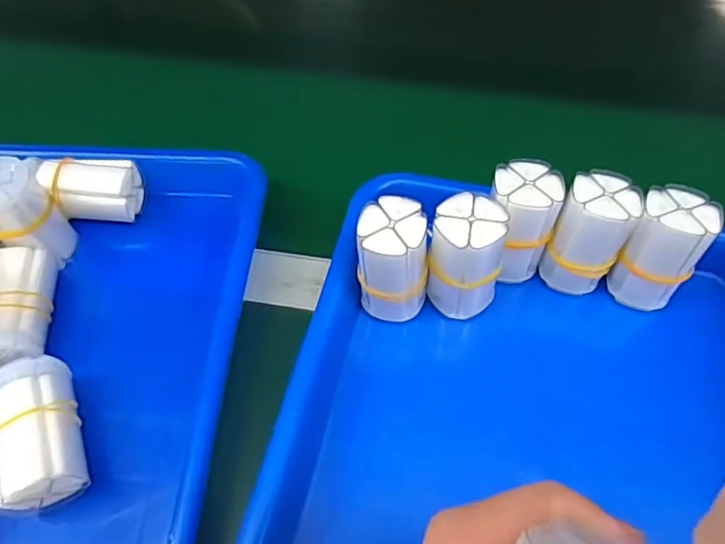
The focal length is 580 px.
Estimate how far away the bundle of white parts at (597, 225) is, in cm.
32.2
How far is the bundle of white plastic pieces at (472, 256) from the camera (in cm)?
30.9
